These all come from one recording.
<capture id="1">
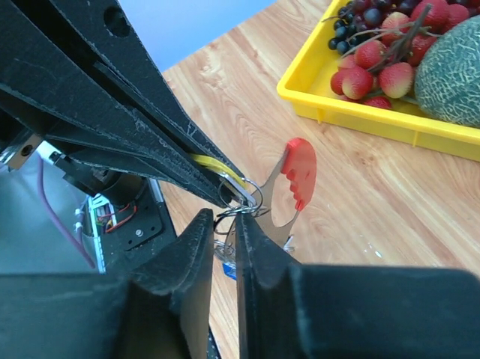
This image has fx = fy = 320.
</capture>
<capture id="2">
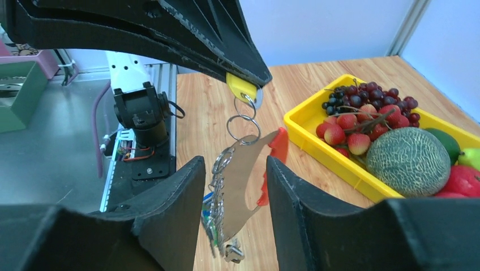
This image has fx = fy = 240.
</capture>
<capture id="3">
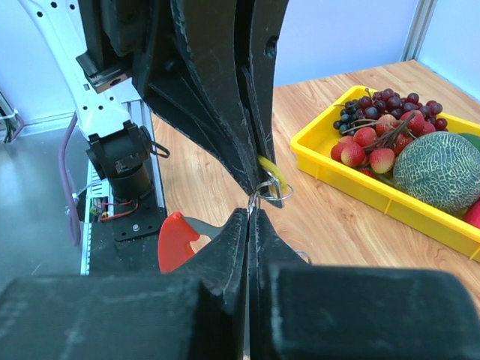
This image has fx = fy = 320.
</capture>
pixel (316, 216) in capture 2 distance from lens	59 millimeters.
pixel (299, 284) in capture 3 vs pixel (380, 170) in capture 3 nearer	Pixel (299, 284) in capture 3.
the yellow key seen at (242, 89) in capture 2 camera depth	145 millimeters.
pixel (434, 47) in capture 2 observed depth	690 millimeters.
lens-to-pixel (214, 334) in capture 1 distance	379 millimeters.
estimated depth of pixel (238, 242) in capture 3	101 millimeters.
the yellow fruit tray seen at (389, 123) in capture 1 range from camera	396 millimeters.
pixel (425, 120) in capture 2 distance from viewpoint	504 millimeters.
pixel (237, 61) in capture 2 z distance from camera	140 millimeters.
